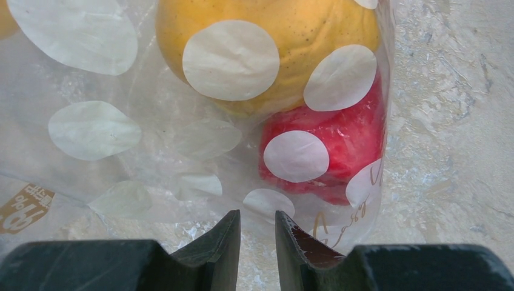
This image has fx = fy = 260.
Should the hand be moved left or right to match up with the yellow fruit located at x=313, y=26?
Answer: right
